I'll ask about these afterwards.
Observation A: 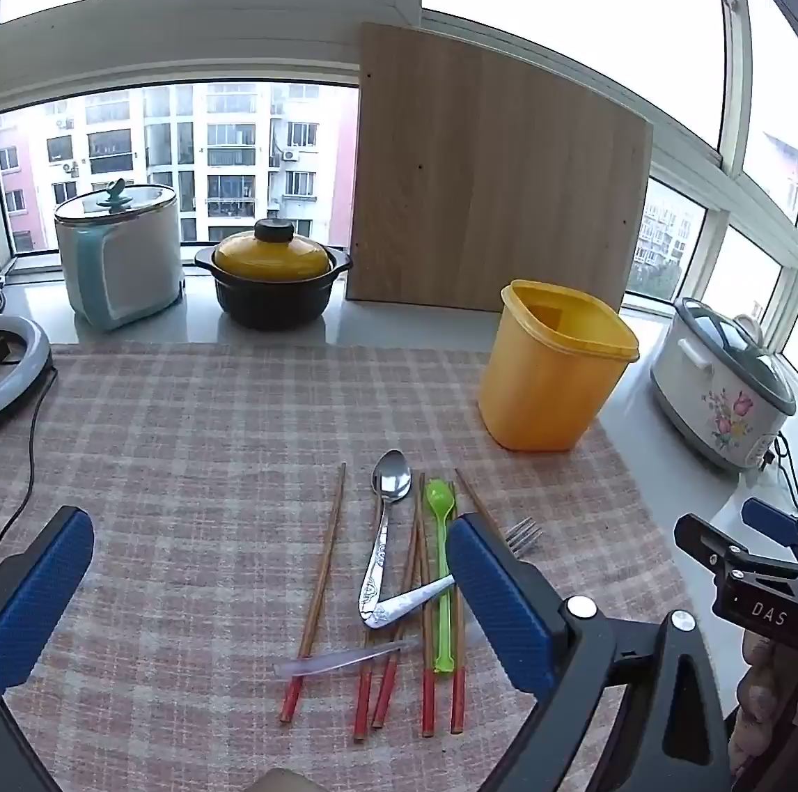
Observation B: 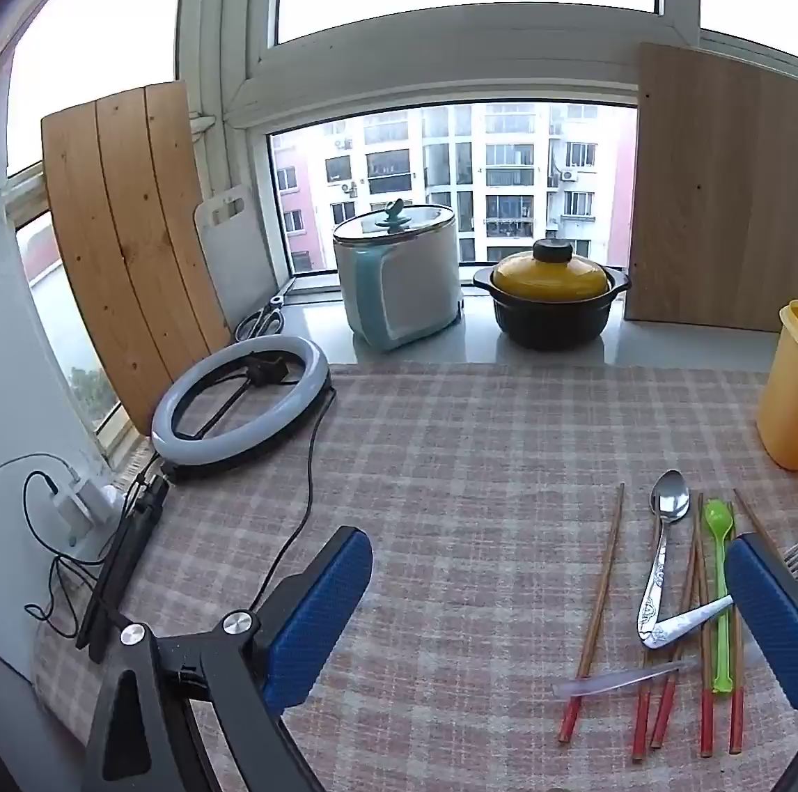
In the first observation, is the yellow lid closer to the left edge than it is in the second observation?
yes
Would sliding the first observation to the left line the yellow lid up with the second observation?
no
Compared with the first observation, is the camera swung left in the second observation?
yes
